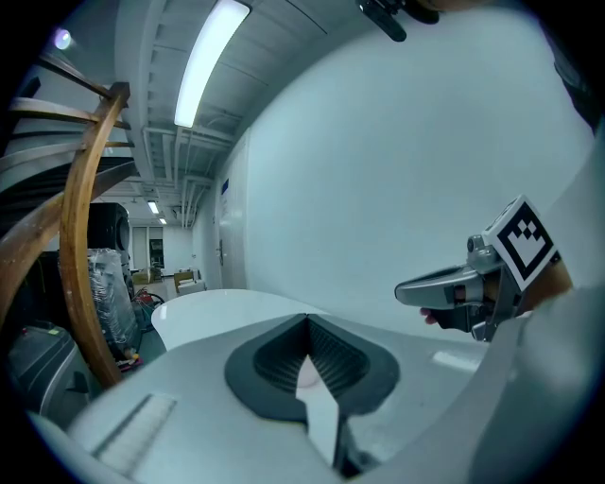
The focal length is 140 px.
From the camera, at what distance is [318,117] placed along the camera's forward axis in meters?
0.523

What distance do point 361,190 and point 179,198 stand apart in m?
3.609

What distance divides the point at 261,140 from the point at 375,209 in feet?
3.109

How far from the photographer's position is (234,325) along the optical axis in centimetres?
43.1

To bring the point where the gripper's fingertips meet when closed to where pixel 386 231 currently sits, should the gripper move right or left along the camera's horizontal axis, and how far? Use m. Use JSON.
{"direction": "right", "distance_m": 0.220}

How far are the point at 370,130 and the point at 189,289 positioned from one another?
3848mm

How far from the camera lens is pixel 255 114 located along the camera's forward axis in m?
0.960

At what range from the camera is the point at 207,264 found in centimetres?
235.6

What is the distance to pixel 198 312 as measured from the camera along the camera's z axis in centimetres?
49.1

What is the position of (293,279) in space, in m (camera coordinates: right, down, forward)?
(-0.061, 0.169, 0.658)

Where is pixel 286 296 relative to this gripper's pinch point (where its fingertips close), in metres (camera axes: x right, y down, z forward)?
(-0.108, 0.216, 0.588)

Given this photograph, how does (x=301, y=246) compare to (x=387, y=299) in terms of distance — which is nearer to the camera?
(x=387, y=299)

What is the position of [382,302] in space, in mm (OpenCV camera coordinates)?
(228, 180, 384)

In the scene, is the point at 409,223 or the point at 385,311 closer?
the point at 409,223

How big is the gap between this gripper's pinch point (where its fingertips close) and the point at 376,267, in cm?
35.5

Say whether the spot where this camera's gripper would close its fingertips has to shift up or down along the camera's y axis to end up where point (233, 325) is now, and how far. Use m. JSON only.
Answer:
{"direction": "down", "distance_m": 0.237}

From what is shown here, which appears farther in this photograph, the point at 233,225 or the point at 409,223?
the point at 233,225

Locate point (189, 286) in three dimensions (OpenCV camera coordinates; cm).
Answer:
(-260.5, 97.0, 259.9)

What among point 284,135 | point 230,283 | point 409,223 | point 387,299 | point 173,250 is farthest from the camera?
point 173,250

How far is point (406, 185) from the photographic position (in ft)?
1.095

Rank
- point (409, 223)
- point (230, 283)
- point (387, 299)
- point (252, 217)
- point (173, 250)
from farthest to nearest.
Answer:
point (173, 250) → point (230, 283) → point (252, 217) → point (387, 299) → point (409, 223)

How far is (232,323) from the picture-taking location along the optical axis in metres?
0.443

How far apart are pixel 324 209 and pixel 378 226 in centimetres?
21.0

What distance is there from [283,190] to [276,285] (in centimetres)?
51.0

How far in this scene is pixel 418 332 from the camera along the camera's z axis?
0.998ft

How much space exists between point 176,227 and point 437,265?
517.6cm

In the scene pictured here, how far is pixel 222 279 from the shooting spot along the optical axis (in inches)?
63.68
